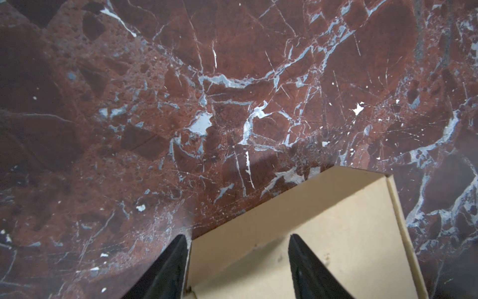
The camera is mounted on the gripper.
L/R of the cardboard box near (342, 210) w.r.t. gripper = right
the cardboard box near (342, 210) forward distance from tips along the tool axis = 0.7 inches
